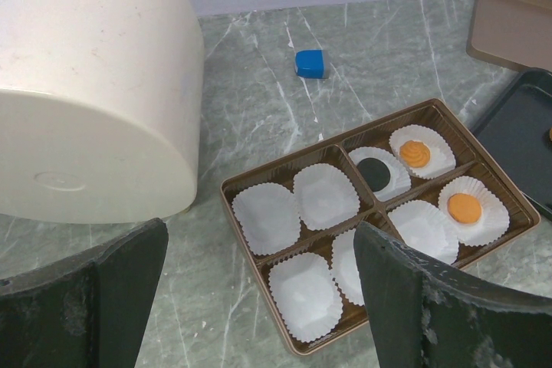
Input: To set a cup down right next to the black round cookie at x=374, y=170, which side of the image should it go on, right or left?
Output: right
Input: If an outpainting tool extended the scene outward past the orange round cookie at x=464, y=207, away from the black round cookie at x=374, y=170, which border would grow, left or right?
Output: right
